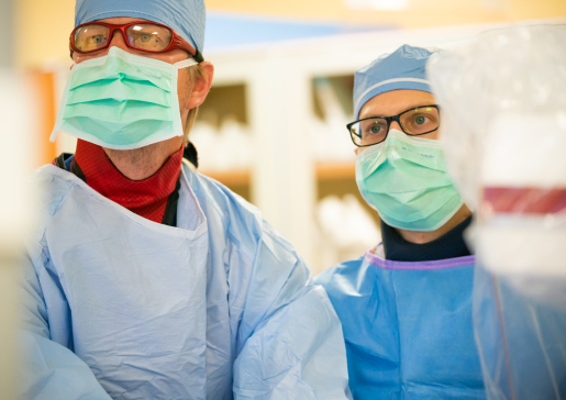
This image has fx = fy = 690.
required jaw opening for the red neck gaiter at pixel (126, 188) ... 4.7 inches.
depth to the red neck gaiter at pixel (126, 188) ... 32.8 inches.
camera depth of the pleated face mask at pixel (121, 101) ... 31.5 inches.
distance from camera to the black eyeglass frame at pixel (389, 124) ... 35.0 inches.
